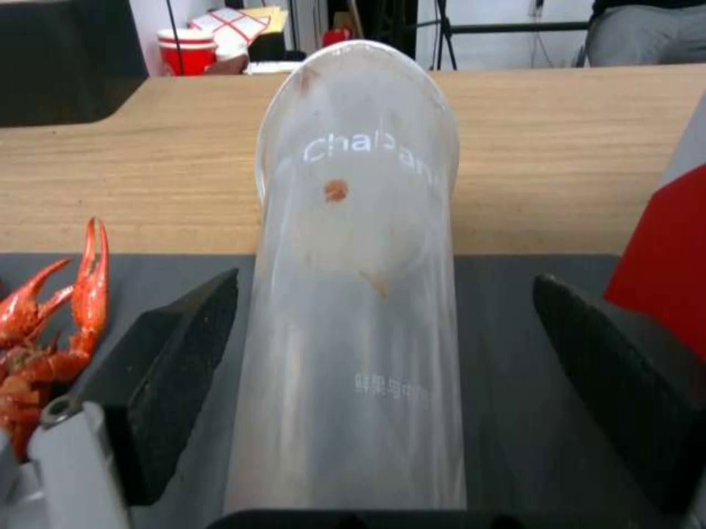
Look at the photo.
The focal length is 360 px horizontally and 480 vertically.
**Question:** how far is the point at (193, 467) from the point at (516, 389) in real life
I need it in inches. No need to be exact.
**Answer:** 5 in.

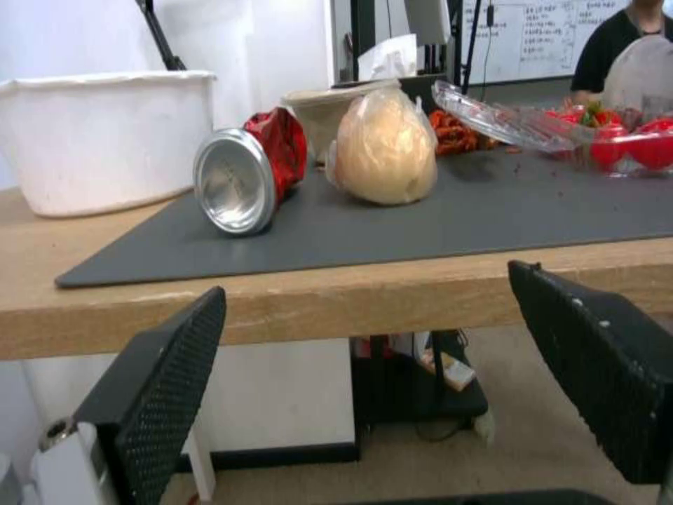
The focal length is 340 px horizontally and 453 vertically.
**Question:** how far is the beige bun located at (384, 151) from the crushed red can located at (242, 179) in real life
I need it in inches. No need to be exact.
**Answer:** 4 in.

